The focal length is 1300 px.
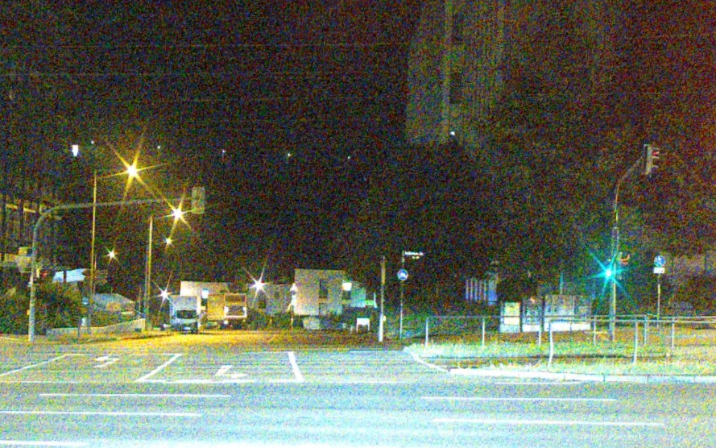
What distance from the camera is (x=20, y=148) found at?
2862 inches

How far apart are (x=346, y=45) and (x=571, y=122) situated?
27.8 metres

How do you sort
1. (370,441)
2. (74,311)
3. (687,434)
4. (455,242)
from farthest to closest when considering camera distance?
1. (74,311)
2. (455,242)
3. (687,434)
4. (370,441)

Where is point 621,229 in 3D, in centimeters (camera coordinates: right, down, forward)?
(1047, 21, 5158)

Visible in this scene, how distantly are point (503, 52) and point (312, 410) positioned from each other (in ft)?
157

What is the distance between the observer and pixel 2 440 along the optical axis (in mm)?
13758

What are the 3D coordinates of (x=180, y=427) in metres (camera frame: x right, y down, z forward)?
(-2.11, 2.31, 15.38)

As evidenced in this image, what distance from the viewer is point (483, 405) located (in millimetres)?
18857

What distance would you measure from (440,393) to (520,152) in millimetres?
33641

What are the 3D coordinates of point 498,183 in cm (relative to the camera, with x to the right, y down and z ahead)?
(579, -159, 5367)

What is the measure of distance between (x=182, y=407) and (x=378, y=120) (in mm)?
14043

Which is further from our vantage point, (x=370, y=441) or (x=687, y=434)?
(x=687, y=434)

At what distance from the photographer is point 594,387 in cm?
2195

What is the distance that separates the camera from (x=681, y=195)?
177 feet

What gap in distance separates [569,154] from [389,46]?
122ft

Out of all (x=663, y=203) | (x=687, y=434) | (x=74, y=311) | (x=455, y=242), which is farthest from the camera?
(x=74, y=311)

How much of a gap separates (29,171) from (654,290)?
3422cm

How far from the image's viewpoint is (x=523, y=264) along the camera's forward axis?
51.8 meters

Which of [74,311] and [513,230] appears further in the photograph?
[74,311]

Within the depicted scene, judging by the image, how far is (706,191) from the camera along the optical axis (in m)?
62.5

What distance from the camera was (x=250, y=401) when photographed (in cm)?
1912

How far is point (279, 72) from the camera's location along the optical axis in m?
31.3

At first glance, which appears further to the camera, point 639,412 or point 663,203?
point 663,203
